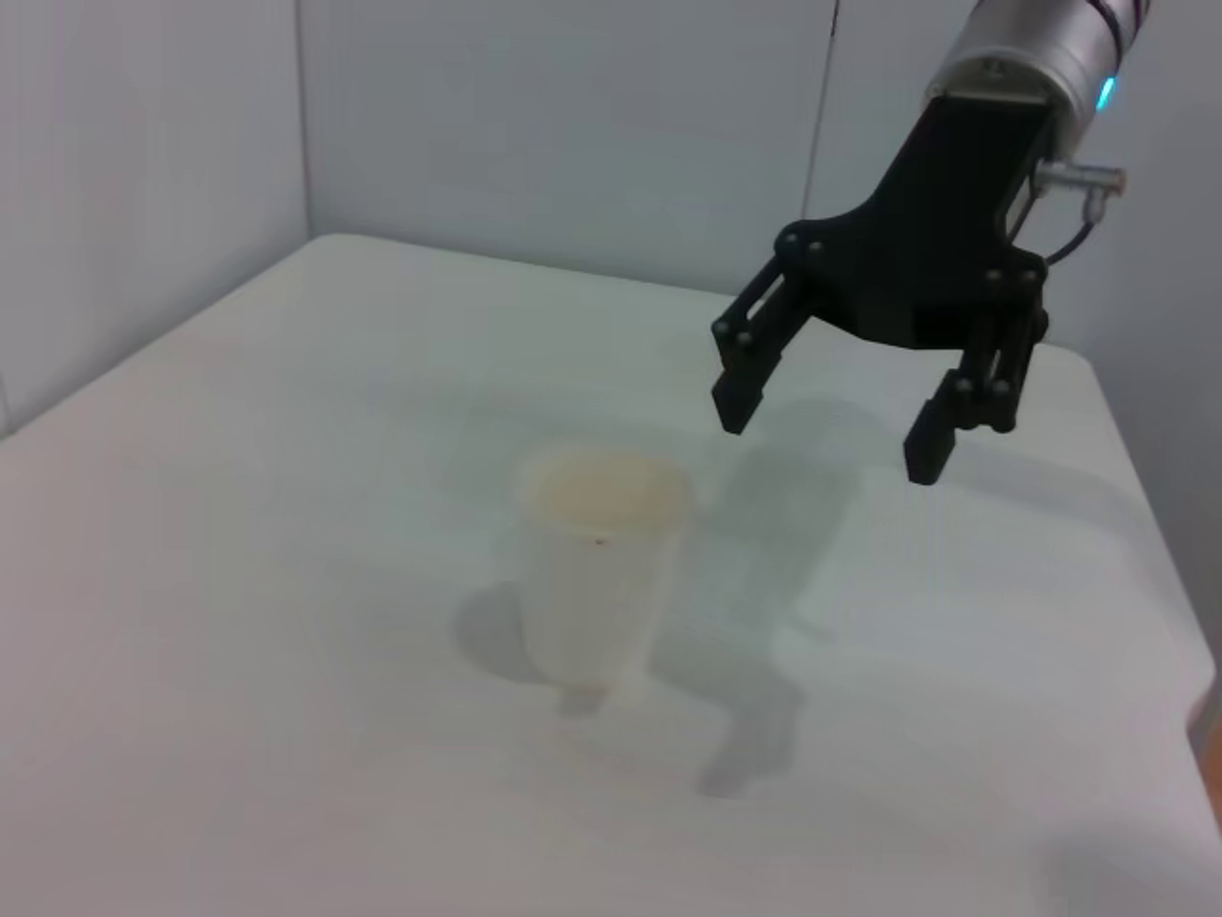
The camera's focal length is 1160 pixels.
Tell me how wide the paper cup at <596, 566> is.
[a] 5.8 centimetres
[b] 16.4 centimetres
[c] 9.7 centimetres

a

